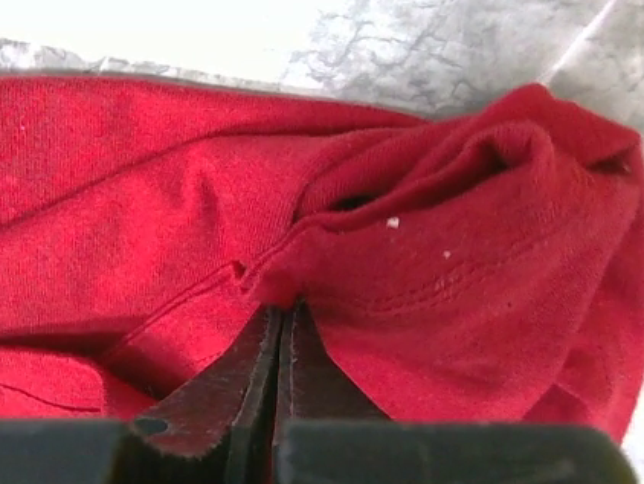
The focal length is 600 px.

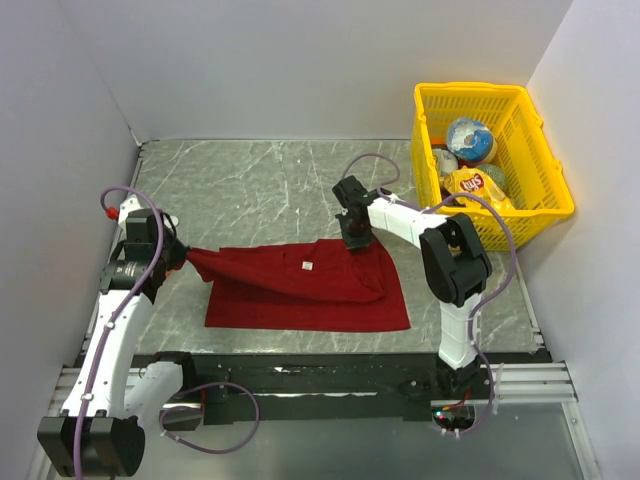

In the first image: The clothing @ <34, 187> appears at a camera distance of fourteen centimetres.
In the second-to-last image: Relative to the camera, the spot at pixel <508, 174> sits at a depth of eleven centimetres.
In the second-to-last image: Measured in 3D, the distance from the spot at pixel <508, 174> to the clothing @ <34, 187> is ten centimetres.
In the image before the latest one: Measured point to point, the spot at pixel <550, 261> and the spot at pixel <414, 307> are three centimetres apart.
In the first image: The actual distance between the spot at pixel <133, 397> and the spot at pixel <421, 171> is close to ten centimetres.
